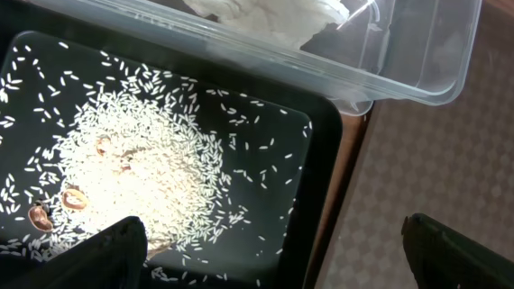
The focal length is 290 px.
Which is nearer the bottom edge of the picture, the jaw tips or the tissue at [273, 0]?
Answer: the jaw tips
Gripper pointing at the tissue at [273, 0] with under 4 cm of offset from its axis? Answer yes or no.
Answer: no
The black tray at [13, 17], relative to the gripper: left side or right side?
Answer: left
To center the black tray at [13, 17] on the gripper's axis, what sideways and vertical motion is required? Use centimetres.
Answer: left 18.3 cm; up 5.2 cm
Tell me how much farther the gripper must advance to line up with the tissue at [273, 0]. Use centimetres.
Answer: 18.5 cm
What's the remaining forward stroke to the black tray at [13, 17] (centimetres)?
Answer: 14.7 cm
